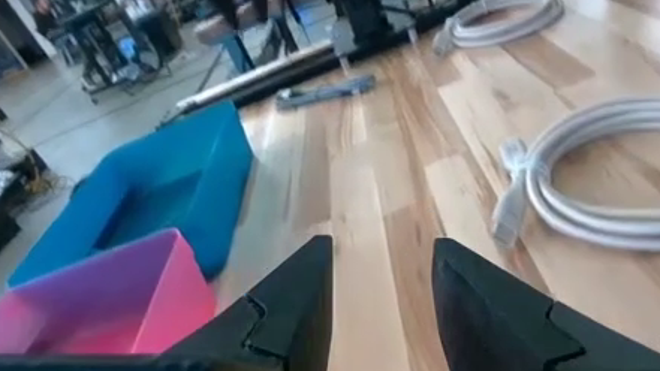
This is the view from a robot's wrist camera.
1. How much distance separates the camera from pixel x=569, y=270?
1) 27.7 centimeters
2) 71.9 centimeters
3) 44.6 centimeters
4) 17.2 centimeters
1) 27.7 centimeters
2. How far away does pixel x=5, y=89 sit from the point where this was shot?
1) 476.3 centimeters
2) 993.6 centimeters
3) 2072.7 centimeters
1) 476.3 centimeters
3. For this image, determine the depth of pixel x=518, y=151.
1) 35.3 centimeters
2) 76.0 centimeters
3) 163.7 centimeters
1) 35.3 centimeters
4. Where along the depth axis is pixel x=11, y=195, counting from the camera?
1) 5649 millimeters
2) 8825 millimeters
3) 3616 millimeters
3) 3616 millimeters
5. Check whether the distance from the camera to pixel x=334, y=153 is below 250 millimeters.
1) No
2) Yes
1) No
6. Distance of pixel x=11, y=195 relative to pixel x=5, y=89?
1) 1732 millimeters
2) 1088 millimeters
1) 1732 millimeters
